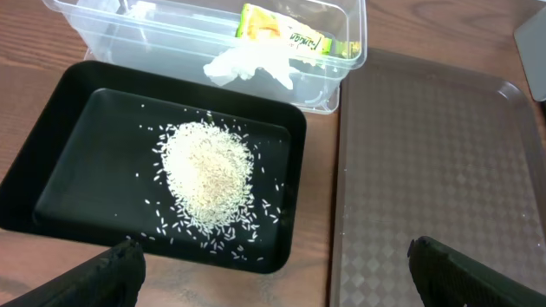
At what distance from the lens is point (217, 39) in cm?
27.6

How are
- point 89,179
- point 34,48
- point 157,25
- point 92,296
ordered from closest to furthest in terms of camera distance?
point 92,296 < point 157,25 < point 89,179 < point 34,48

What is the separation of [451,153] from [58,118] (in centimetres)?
48.7

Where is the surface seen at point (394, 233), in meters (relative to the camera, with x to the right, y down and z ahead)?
(0.144, 0.095, 0.331)

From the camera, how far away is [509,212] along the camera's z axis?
0.364 meters

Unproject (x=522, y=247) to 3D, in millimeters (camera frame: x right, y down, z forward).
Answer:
(313, 118, 348)

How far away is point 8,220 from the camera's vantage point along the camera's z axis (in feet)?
0.849

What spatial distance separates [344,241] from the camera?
1.044 ft

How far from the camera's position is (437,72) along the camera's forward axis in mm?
433

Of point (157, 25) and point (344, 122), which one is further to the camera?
point (344, 122)

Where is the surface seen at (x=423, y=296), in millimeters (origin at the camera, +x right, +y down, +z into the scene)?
(48, 46, 88)

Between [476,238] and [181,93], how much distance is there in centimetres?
40.2

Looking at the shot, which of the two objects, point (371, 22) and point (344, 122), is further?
point (371, 22)

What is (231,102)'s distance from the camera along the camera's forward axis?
34.0 cm

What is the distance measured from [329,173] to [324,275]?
0.118 metres

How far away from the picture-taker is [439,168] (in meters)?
0.373

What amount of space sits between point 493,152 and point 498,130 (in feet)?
0.136

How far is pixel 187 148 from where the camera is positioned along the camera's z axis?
329 millimetres

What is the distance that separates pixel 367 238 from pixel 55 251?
32.7 centimetres

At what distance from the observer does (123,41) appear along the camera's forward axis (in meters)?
0.296

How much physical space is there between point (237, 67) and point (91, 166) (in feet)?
0.638

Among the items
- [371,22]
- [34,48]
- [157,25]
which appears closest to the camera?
[157,25]
